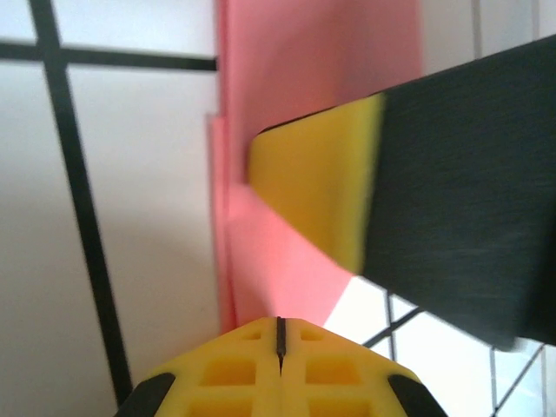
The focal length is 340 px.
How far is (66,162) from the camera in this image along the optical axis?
0.225 ft

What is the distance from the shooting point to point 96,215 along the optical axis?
72 mm

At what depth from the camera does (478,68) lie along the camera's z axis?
55 millimetres

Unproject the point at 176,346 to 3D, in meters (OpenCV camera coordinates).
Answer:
(-0.025, 0.033, 0.084)

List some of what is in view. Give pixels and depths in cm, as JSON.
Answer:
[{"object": "paper", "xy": [304, 60], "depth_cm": 10.7}]

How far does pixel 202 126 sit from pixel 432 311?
0.067m

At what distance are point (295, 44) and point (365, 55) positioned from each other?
3.4 centimetres

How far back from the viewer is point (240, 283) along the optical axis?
0.095m

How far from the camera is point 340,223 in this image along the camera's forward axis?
2.66 inches

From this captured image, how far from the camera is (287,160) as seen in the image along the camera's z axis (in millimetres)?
78

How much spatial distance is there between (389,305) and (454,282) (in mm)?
81

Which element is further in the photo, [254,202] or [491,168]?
[254,202]

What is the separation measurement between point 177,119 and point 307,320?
7.2 cm

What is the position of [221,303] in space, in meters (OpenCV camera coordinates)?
(-0.015, 0.025, 0.092)

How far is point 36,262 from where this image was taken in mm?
66

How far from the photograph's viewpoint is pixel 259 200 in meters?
0.098

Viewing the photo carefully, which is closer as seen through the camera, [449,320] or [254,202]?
[449,320]
